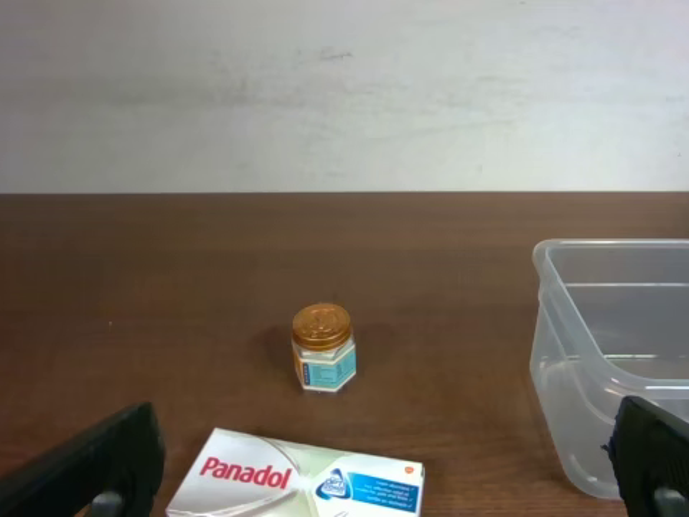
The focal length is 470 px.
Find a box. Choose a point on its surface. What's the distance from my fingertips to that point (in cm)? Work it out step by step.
Where the fingertips would meet: pixel (387, 424), depth ~ 9.5 cm
Box: pixel (257, 476), depth ~ 23.8 cm
Ahead = object depth - fingertip depth = 23.8 - 9.5 = 14.3 cm
Right of the fingertips ~ -6.8 cm
Down from the fingertips ~ 7.7 cm
Total distance = sqrt(ahead**2 + right**2 + down**2) = sqrt(14.3**2 + (-6.8)**2 + 7.7**2) = 17.6 cm
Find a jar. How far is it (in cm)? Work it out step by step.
Location: (322, 323)
Opposite edges: (324, 303), (324, 391)
Apparent span = 391 - 303 = 88 px
Actual span ~ 6.0 cm
Distance = focal length * actual span / apparent span = 470 * 6.0 / 88 = 32.0 cm
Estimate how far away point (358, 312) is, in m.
0.40
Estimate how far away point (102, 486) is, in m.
0.08
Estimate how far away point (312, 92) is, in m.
0.56
